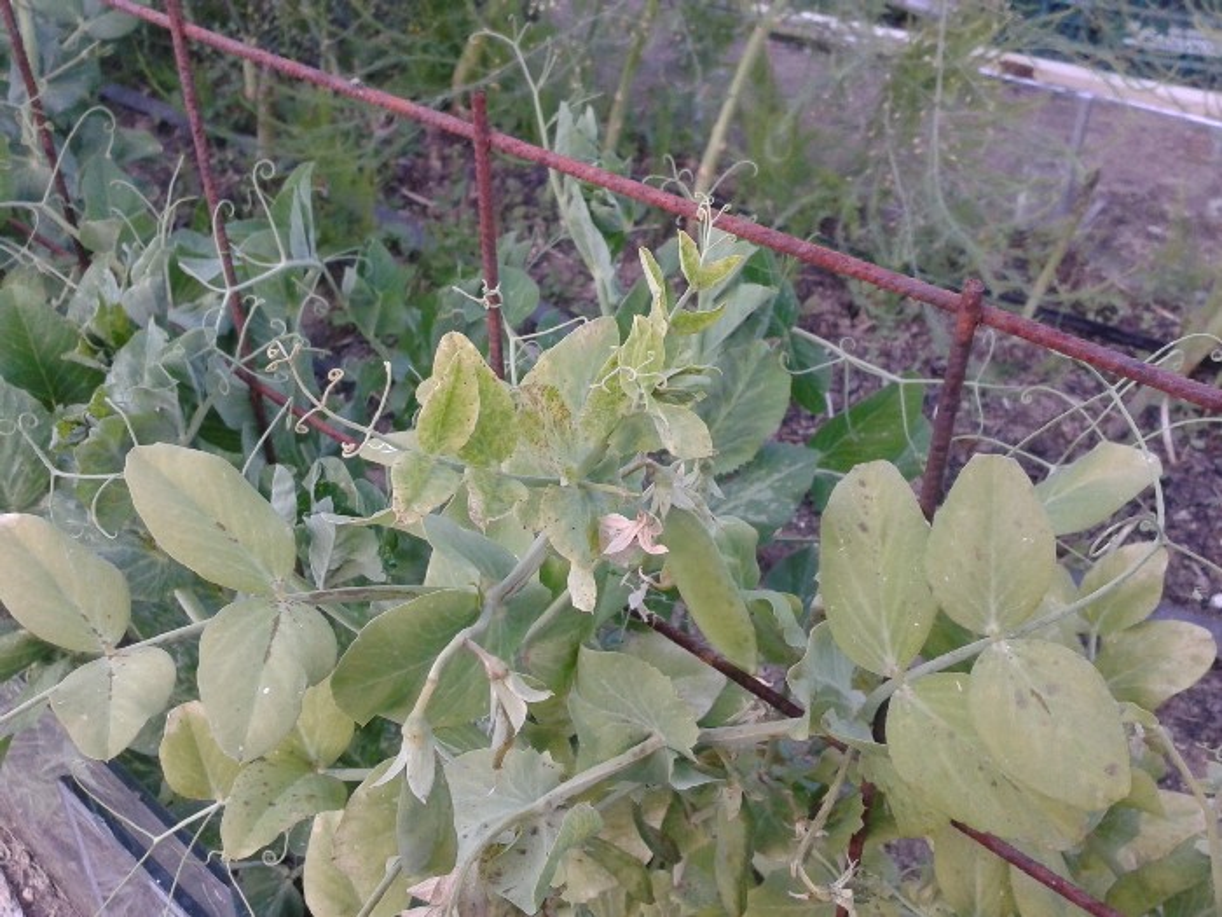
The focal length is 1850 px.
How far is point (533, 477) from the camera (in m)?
0.442
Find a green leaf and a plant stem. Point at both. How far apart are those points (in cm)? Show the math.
Green leaf: at (875, 570), depth ≈ 46.4 cm
Plant stem: at (992, 640), depth ≈ 44.7 cm
Gap across the image ≈ 3.0 cm
Depth gap = 46.4 − 44.7 = 1.7 cm
Straight-line distance = √(gap across the image² + depth gap²) = √(3.0² + 1.7²) = 3.4 cm
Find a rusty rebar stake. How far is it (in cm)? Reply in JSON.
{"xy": [486, 229], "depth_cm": 59.6}
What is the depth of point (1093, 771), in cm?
41.7
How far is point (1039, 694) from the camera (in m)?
0.428
